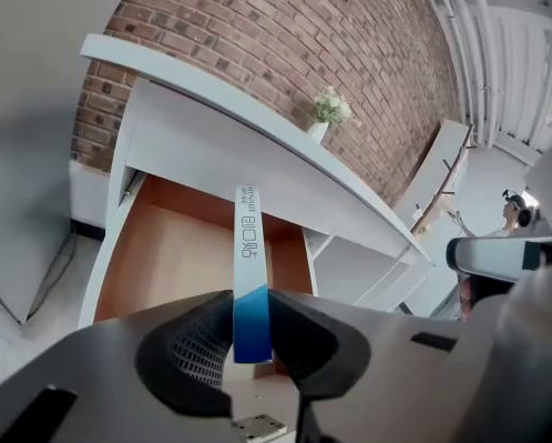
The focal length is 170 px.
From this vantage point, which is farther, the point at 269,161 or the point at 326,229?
the point at 326,229

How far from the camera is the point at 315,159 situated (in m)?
0.116

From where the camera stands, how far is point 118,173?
109 millimetres

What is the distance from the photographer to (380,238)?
1.289ft

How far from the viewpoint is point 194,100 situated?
0.332 feet

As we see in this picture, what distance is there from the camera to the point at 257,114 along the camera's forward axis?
0.281 feet

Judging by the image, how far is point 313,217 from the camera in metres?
0.240

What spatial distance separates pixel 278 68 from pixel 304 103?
0.189 meters

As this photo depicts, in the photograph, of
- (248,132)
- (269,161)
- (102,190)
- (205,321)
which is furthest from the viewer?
(102,190)

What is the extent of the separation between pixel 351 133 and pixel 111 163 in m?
1.181

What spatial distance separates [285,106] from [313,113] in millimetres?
146

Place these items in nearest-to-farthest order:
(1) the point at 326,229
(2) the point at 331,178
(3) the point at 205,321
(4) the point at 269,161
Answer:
(3) the point at 205,321 < (4) the point at 269,161 < (2) the point at 331,178 < (1) the point at 326,229

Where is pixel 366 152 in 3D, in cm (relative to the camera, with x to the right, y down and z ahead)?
(58.9, -42.7, 98.2)

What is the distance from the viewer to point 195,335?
0.067 m

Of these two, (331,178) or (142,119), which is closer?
(142,119)

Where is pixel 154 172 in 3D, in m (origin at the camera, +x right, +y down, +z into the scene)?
(-0.111, -0.044, 0.125)

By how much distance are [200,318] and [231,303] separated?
0.032 metres

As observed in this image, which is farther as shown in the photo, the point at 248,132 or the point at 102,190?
the point at 102,190

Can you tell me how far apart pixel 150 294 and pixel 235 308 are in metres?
0.171

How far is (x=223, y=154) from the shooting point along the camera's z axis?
0.139 m

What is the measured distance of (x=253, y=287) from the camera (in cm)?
11.0

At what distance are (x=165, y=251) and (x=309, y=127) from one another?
2.554 ft

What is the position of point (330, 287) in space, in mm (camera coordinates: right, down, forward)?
(249, 292, 730)
